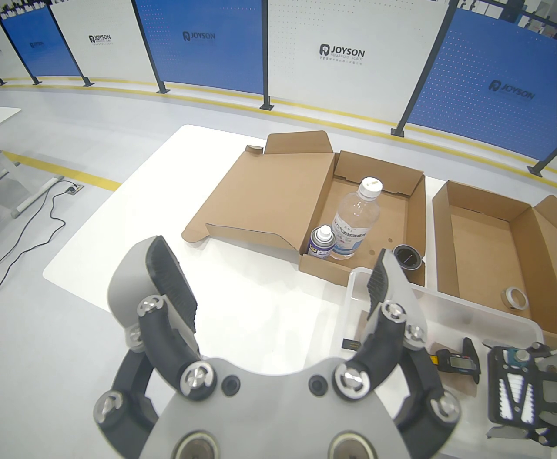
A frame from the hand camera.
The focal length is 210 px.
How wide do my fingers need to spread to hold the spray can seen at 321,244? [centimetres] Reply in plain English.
I'd estimate 4 cm.
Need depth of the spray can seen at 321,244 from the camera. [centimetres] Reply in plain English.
About 34 cm from the camera.
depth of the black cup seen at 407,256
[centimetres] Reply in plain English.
Maybe 37 cm.
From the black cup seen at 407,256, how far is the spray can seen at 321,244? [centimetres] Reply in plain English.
I'd say 16 cm.
